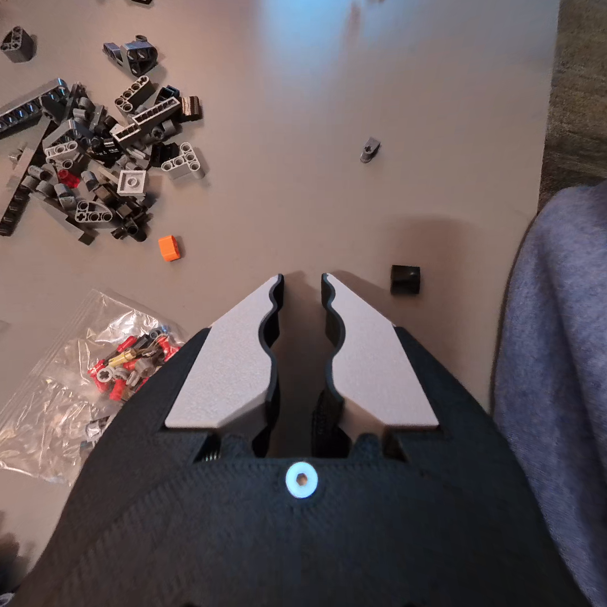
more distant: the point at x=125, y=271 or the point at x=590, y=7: the point at x=590, y=7
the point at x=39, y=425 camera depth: 133 mm
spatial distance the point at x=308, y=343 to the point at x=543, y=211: 167 mm
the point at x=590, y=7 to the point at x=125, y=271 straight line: 2306 mm
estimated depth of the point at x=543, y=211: 158 mm
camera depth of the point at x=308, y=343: 148 mm
